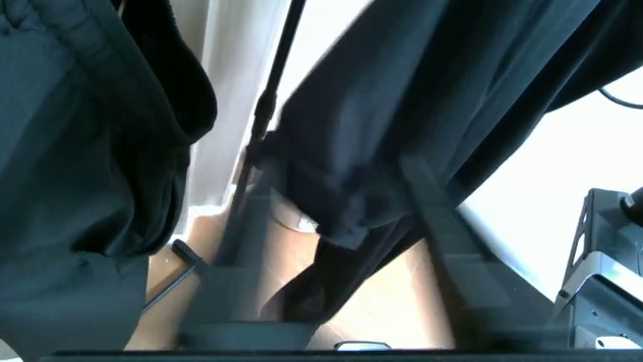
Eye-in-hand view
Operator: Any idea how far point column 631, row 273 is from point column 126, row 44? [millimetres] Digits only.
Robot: 641
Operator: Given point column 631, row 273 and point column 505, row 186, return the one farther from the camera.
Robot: point column 505, row 186
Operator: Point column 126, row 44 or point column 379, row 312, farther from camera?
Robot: point column 379, row 312
